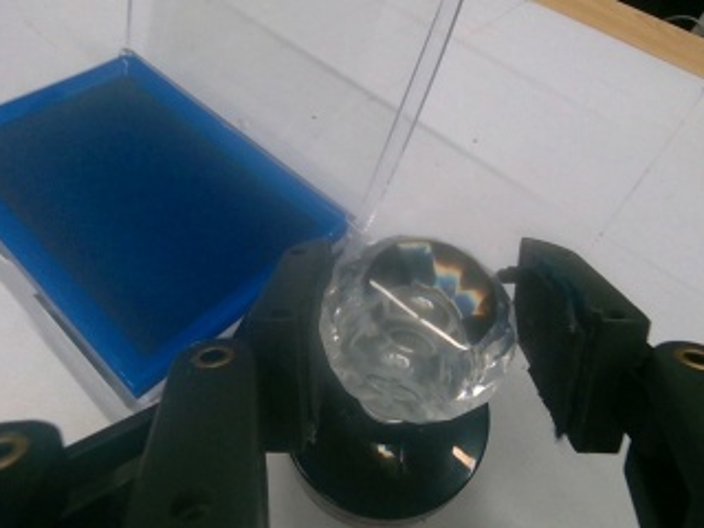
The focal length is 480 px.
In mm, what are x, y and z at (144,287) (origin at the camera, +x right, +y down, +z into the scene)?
(-61, 7, 145)

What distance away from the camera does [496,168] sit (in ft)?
0.67

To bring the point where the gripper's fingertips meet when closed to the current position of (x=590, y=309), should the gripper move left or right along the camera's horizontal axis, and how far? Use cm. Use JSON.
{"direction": "right", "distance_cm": 2.2}

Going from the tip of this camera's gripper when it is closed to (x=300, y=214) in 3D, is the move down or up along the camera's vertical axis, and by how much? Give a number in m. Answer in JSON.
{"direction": "up", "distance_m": 0.025}

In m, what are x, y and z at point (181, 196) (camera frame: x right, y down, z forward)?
(-0.058, -0.023, 0.167)

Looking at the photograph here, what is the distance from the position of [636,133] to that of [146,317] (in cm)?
22.9

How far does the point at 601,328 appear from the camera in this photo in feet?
0.24

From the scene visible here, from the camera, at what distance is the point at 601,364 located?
2.90 inches

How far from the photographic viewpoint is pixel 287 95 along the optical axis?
225mm

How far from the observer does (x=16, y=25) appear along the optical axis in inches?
9.64

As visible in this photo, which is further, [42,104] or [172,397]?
[42,104]

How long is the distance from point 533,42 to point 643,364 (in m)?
0.25

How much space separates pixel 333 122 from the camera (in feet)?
0.71

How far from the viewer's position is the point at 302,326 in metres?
0.08

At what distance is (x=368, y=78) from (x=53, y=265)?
160 millimetres

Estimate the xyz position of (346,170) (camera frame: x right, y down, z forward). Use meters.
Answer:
(-0.002, -0.039, 0.198)

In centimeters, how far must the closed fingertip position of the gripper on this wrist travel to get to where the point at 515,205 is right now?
10.0

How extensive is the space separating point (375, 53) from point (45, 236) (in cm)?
17.6

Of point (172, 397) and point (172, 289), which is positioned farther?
point (172, 289)

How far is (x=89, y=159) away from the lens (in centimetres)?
17.5

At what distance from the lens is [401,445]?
94 mm

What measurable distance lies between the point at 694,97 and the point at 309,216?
226 mm

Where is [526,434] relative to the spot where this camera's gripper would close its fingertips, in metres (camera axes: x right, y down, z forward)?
(0.035, 0.042, 0.026)

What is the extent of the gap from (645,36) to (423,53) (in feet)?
0.59

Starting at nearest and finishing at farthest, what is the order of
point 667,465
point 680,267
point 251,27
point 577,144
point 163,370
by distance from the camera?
point 667,465 → point 163,370 → point 680,267 → point 577,144 → point 251,27

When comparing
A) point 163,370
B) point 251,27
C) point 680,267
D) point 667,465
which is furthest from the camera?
point 251,27

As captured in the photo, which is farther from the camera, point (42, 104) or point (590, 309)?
point (42, 104)
